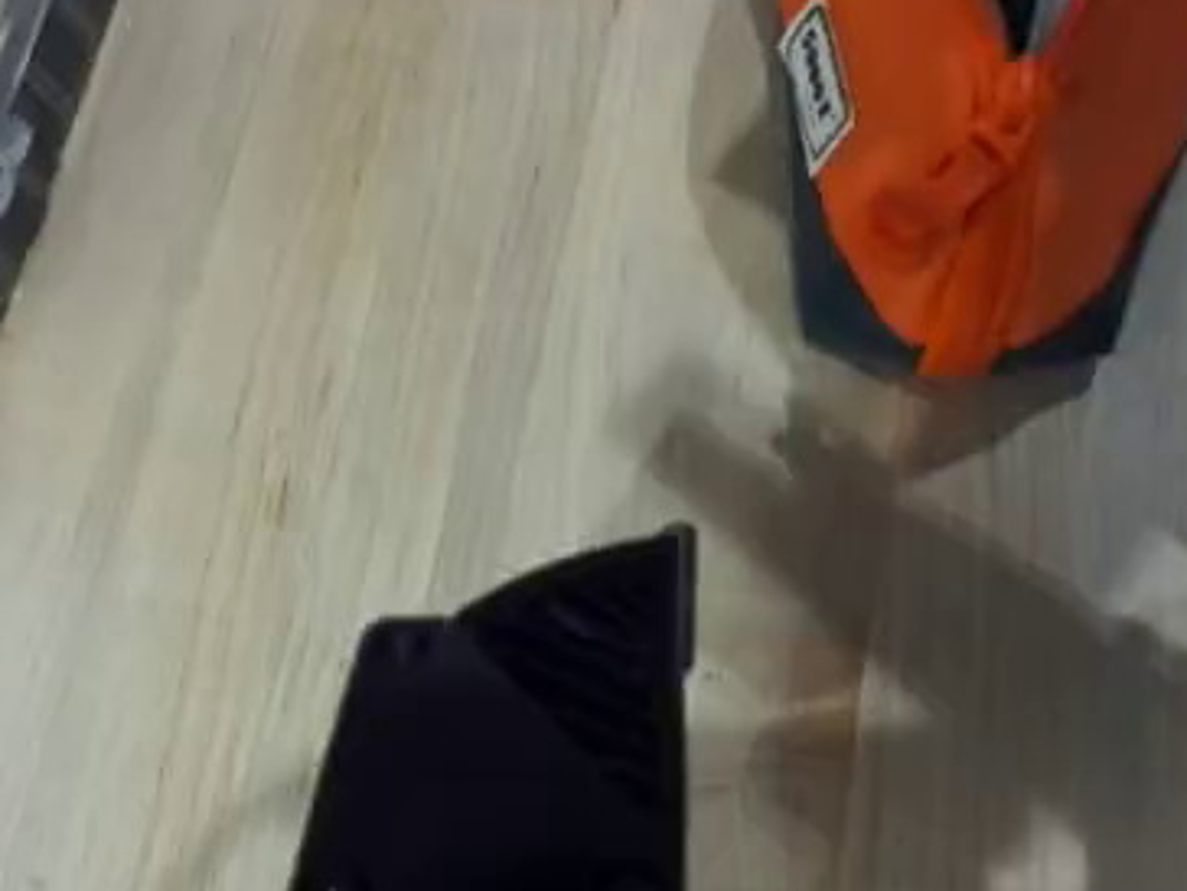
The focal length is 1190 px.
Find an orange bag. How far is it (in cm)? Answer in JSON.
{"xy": [983, 155], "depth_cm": 22.2}
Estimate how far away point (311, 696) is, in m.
0.276
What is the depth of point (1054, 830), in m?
0.268
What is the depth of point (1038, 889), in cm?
26.4
